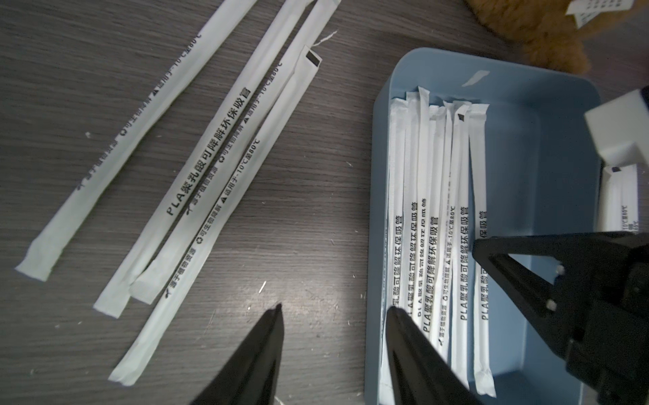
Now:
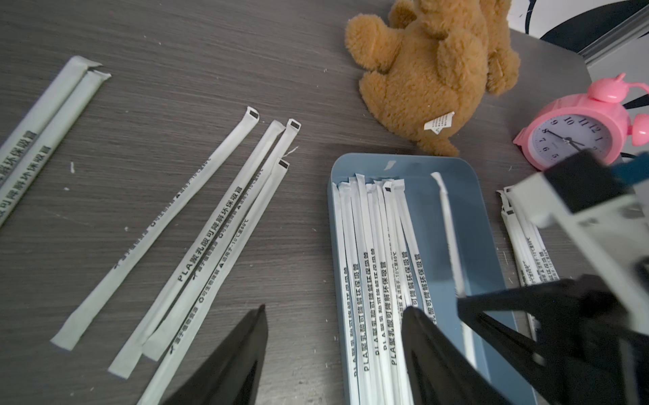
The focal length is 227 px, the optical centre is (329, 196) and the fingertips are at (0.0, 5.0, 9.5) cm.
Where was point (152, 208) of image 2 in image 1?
[120, 107]
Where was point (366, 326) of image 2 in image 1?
[401, 290]
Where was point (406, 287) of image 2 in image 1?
[458, 250]
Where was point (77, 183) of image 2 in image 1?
[1, 55]
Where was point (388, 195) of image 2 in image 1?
[460, 126]
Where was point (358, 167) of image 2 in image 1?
[429, 75]
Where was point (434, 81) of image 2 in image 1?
out of view
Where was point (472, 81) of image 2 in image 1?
out of view
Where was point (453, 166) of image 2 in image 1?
[570, 91]
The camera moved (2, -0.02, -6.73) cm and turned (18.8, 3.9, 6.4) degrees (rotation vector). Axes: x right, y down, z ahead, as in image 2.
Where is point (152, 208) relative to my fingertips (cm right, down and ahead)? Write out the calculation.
Match in image 1: (120, 107)
Lens distortion: small
Corrected for the turn = (120, 107) rotated by (-18.8, -3.9, -6.4) degrees = (98, 207)
Parallax in x = 98 - 152 = -54 px
Pixels from centre = 98 - 329 = -231 px
Depth = (focal length * move right - pixels from centre * move ahead) / parallax = (227 * 2 - (-231) * (-6.73)) / (-54) = (454 - 1554.63) / (-54) = -1100.63 / (-54) = 20.4 cm
Right of the camera = (x - centre x) * depth / focal length = (152 - 329) * 20.4 / 227 = -15.9 cm
Down from the camera = (y - centre y) * depth / focal length = (208 - 196) * 20.4 / 227 = 1.1 cm
From the fingertips = (right, down, depth) - fingertips = (-15.9, 1.1, 20.4) - (0.0, 5.0, 9.5) = (-15.9, -3.9, 10.9) cm
Between the fingers? no
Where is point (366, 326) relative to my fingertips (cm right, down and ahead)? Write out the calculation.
Match in image 1: (401, 290)
Lens distortion: small
Corrected for the turn = (401, 290) rotated by (-18.8, -3.9, -6.4) degrees = (414, 381)
Parallax in y = 381 - 326 = 55 px
Pixels from centre = 381 - 196 = 185 px
Depth = (focal length * move down - pixels from centre * move ahead) / parallax = (227 * (-0.02) - 185 * (-6.73)) / 55 = (-4.54 - (-1245.05)) / 55 = 1240.51 / 55 = 22.6 cm
Right of the camera ~ 3.7 cm
Down from the camera ~ 12.2 cm
From the fingertips = (right, down, depth) - fingertips = (3.7, 12.2, 22.6) - (0.0, 5.0, 9.5) = (3.7, 7.2, 13.1) cm
Between the fingers? no
